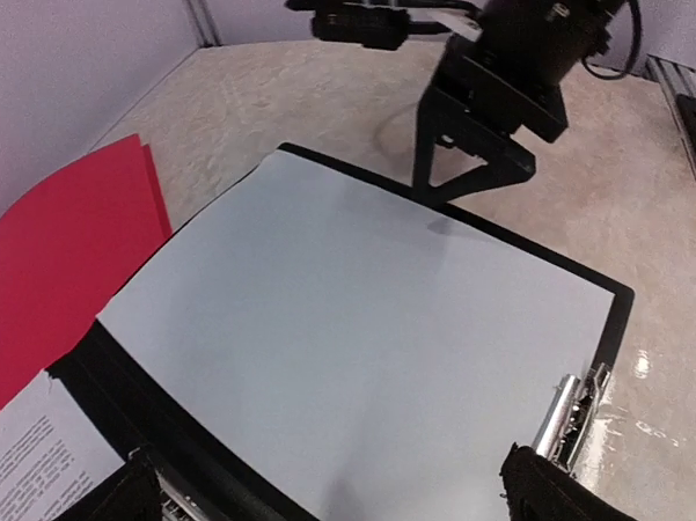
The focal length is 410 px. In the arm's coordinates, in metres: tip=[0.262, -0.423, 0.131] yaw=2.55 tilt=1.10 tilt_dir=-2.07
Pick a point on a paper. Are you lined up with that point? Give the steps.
Paper: pixel (36, 460)
Going straight down, the gripper lands at: (377, 507)
Offset right in the image ≈ -0.229 m
Offset up in the image ≈ 0.013 m
Image right, in the arm's axes = (cos(yaw), sin(yaw)) = (cos(2.55), sin(2.55)) = (-0.830, 0.558)
Image up, in the arm's axes = (-sin(yaw), cos(yaw)) = (-0.558, -0.830)
Move = offset right × image right + offset up × image up = -0.229 × (-0.830, 0.558) + 0.013 × (-0.558, -0.830) = (0.183, -0.139) m
New position = tip + move = (0.262, -0.423) + (0.183, -0.139) = (0.445, -0.562) m
Distance to move = √(0.183² + (-0.139)²) = 0.230 m
Lined up (within 0.02 m)? 0.230 ≥ 0.02, so no
